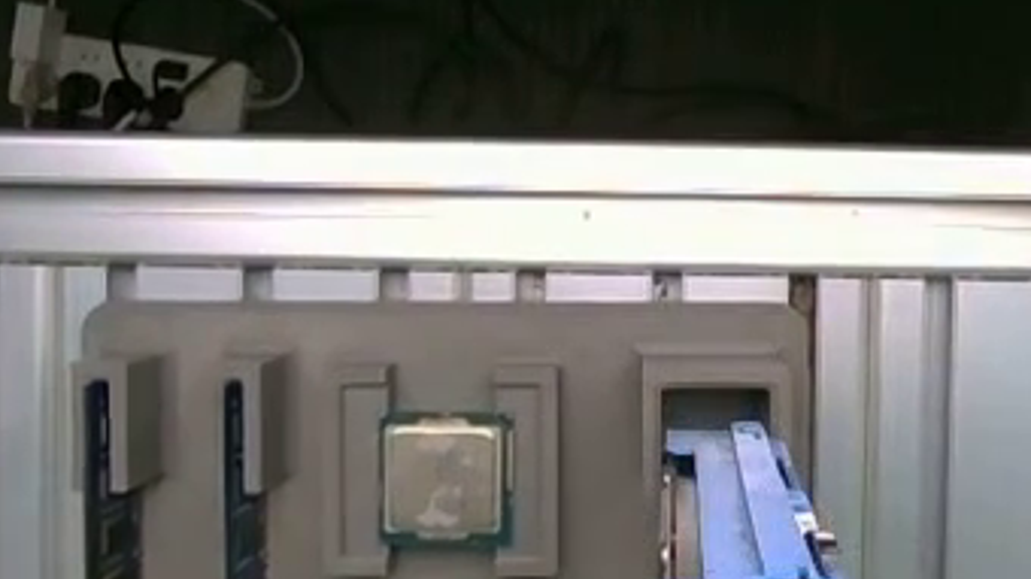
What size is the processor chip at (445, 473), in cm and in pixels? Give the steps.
True size ≈ 3.5 cm
Opposite edges: (445, 416), (445, 544)
Size in the image = 544 - 416 = 128 px
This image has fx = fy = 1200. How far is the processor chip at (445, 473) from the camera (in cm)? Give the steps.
Depth = focal length × true size / size in the image = 1200 × 3.5 / 128 = 32.8 cm
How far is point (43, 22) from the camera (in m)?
1.126
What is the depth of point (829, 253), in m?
0.352
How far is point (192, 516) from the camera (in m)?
0.340
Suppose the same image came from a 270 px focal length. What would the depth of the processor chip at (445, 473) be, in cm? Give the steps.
Depth = focal length × true size / size in the image = 270 × 3.5 / 128 = 7.4 cm
